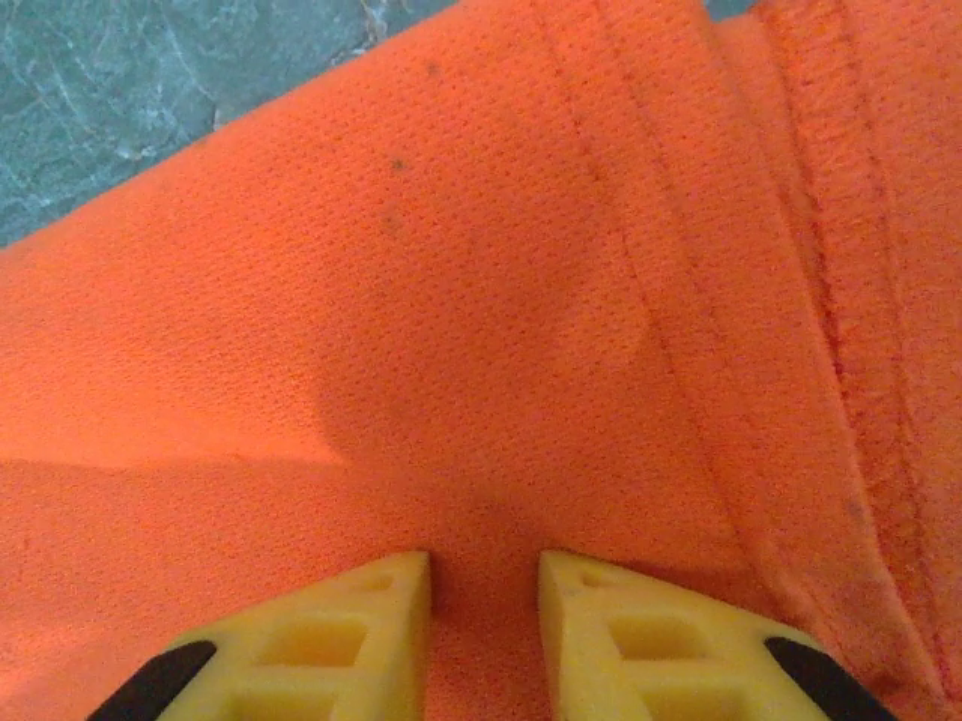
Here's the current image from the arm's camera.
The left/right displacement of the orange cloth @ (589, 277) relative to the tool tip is 1.3 centimetres right.
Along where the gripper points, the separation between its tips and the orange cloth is 0.7 centimetres.
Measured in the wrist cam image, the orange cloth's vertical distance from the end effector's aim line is 4.7 centimetres up.
